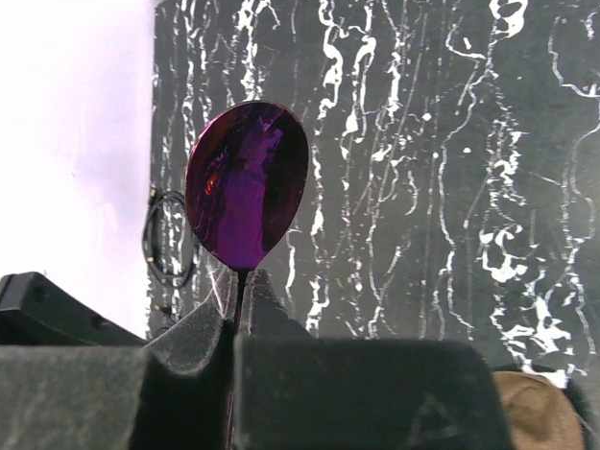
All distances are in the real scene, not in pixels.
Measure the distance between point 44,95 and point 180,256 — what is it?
316 millimetres

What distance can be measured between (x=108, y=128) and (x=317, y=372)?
2.399 feet

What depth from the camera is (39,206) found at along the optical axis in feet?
1.950

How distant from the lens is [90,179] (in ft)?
2.126

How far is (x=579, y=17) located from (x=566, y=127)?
76 mm

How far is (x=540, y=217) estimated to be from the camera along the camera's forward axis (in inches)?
12.63

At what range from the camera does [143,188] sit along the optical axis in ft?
2.344

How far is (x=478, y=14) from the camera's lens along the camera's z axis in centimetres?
35.1

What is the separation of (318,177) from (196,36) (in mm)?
332

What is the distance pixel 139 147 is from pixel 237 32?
0.909 ft

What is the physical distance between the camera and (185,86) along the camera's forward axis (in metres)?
0.638

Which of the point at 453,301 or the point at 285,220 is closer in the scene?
the point at 285,220

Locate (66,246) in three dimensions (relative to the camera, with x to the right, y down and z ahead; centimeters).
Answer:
(-36.8, 3.3, 62.5)

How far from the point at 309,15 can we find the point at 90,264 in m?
0.498

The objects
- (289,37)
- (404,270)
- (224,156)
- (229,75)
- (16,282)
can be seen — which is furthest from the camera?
(229,75)

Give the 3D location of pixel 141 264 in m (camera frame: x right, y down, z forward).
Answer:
(-0.283, 0.070, 0.719)

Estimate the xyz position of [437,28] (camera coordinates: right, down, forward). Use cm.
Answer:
(11.9, -17.2, 37.4)

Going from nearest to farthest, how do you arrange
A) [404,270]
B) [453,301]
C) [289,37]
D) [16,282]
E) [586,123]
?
[16,282]
[586,123]
[453,301]
[404,270]
[289,37]

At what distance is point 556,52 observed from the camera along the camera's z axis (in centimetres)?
31.5

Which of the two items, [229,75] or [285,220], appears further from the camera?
[229,75]

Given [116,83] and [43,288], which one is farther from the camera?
[116,83]

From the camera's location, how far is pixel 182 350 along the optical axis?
0.076 meters

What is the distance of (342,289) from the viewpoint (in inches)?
17.25
